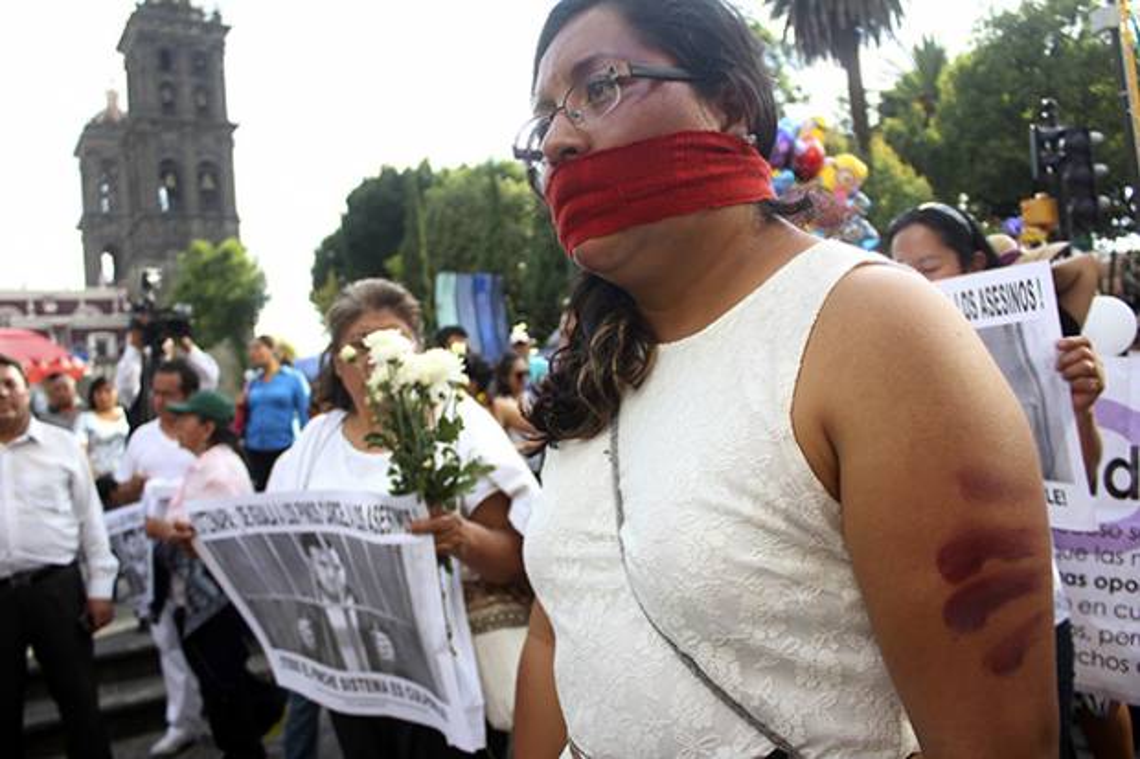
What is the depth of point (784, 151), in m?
4.05
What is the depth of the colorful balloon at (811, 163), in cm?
413.7
